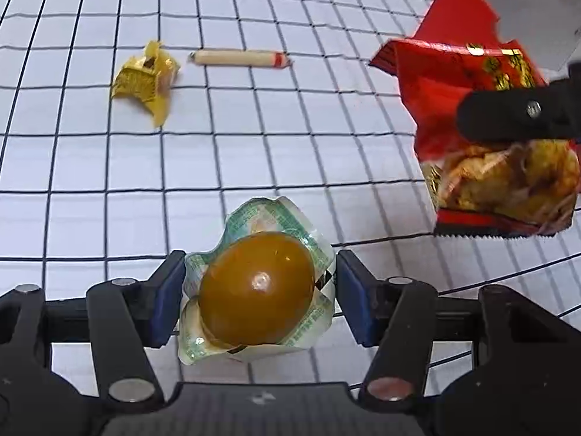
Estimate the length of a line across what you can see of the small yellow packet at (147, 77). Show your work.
Physical size ≈ 3.9 cm
Opposite edges: (125, 62), (169, 92)
Size in the image = √((169 − 125)² + (92 − 62)²) = 53 px
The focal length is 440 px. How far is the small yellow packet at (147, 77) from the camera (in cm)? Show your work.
Distance = focal length × physical size / size in the image = 440 × 3.9 / 53 = 32.4 cm
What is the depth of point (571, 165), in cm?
15.0
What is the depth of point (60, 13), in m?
0.367
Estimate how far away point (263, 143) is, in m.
0.330
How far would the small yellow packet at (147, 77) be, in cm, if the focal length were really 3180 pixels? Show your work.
Distance = focal length × physical size / size in the image = 3180 × 3.9 / 53 = 234.0 cm
